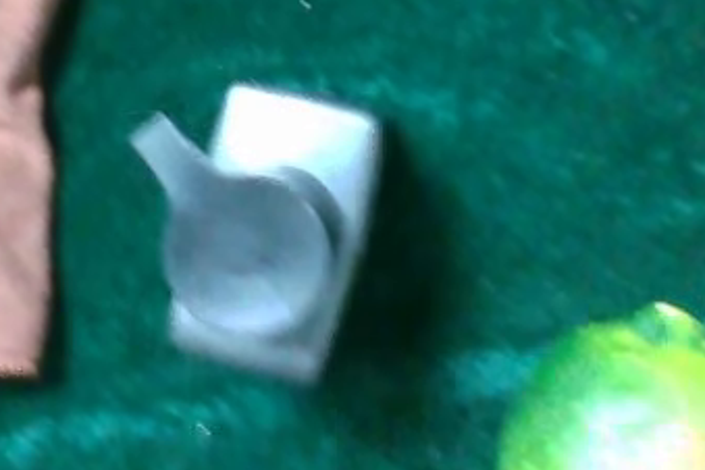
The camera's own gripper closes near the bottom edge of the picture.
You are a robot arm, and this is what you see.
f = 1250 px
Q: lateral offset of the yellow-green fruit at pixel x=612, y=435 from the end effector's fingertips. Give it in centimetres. 9.8 centimetres right.
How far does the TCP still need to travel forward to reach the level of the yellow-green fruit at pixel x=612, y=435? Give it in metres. 0.151 metres.
